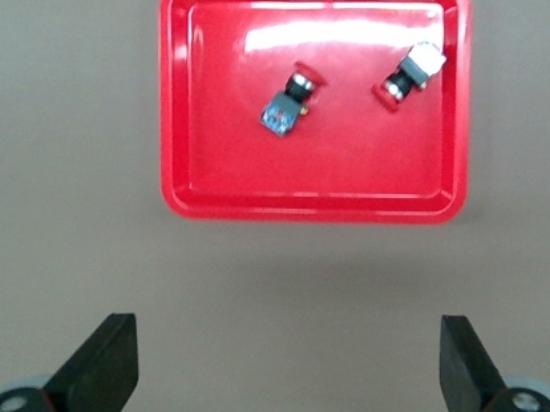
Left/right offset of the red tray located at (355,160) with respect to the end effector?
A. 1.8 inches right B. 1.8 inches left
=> A. 1.8 inches right
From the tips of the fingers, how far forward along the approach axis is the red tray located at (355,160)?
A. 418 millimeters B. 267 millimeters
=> A. 418 millimeters
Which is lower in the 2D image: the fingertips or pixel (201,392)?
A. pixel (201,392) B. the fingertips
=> A. pixel (201,392)
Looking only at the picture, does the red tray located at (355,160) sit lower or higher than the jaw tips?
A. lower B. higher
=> B. higher
